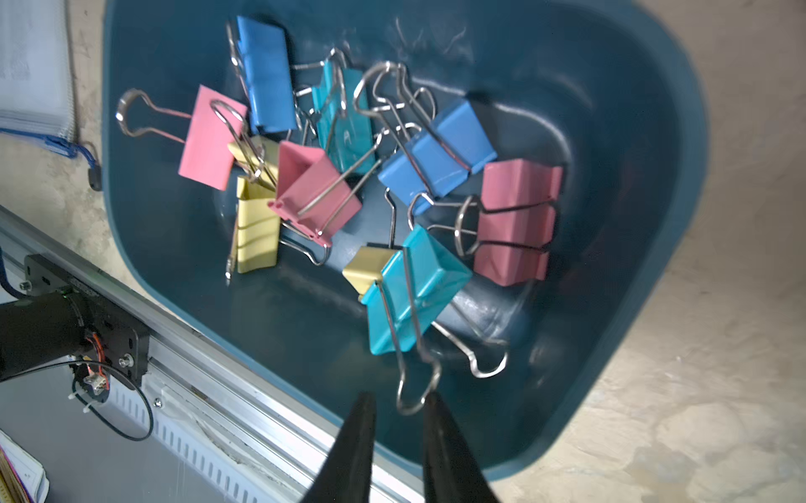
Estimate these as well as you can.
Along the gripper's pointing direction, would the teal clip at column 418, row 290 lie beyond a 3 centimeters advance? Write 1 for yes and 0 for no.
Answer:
1
